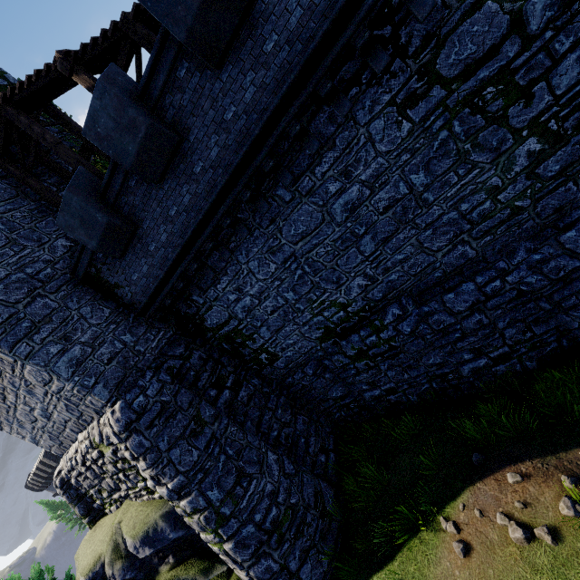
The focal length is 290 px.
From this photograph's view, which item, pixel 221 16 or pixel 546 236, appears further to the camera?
pixel 546 236

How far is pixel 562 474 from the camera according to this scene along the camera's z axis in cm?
573

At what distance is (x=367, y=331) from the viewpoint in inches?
382

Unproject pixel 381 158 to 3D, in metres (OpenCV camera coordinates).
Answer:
(2.19, -3.13, 6.89)

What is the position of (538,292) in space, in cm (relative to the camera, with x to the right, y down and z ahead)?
(643, 6, 750)

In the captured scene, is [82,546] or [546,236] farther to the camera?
[82,546]

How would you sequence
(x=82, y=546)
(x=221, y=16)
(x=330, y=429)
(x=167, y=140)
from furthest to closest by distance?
(x=82, y=546), (x=330, y=429), (x=167, y=140), (x=221, y=16)

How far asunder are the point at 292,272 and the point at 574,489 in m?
7.72

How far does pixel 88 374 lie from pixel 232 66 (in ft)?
29.9

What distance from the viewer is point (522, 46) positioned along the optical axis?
546 cm

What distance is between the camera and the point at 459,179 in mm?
6914

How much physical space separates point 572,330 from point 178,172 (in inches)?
441

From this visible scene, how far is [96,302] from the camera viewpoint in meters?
10.0

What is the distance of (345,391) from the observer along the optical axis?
1141cm

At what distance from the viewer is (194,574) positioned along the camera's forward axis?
9.55 meters

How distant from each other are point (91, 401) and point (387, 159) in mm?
10968

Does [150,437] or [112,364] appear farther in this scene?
[112,364]

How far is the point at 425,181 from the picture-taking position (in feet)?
23.1

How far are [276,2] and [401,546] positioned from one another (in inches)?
476

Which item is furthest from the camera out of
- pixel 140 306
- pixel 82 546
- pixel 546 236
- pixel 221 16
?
pixel 82 546

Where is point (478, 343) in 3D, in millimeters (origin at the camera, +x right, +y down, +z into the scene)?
(5532, 1560, 8531)

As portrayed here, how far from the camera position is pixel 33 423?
1187 centimetres

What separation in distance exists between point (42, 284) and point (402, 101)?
11.4 metres
